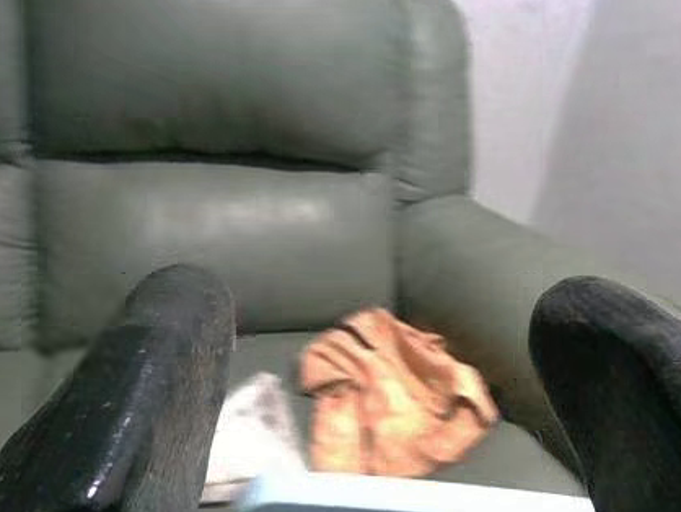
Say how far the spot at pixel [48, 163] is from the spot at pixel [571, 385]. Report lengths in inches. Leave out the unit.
35.5
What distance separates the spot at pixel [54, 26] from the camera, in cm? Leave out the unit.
83.1
